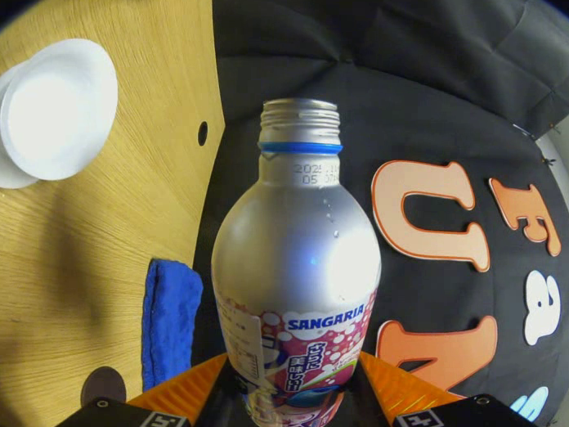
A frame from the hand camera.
Question: Tell me the distance from the viewpoint to the spot at pixel [442, 222].
Answer: 51.2 centimetres

Question: Where along the depth axis is the spot at pixel [281, 75], counting from the camera?
Answer: 63.1 centimetres

Question: Report the depth difference of the spot at pixel [145, 366] with respect to the spot at pixel [414, 404].
Answer: 19.9 centimetres

Question: Checking: how far is the spot at pixel [281, 75] from the spot at pixel [414, 404]?
Answer: 76.4 centimetres

Question: depth of the spot at pixel [497, 277]
Answer: 45.6 centimetres

Question: distance camera the spot at pixel [322, 357]
Answer: 8.1 centimetres

Question: How far into the scene is the spot at pixel [138, 199], counting from the camera?
Answer: 30.5 centimetres

